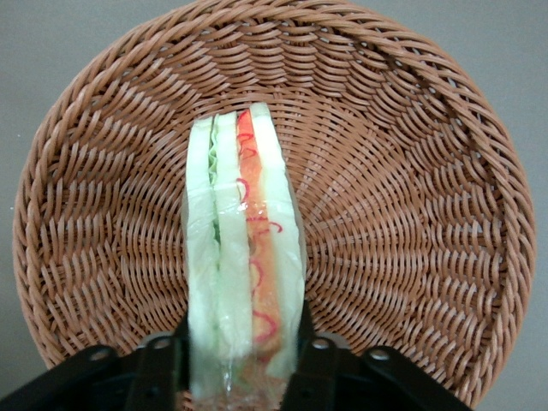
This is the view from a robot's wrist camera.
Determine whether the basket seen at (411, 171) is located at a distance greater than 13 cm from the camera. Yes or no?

yes

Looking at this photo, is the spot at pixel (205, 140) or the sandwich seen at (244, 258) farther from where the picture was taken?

The farther one is the spot at pixel (205, 140).

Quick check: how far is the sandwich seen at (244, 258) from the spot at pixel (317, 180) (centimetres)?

About 10.1 cm apart.

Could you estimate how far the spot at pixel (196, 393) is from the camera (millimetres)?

Somewhere near 122 mm.

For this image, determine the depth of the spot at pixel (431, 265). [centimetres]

Roughly 22.4 cm from the viewpoint.

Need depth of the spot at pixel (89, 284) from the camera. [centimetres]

Roughly 22.0 cm.

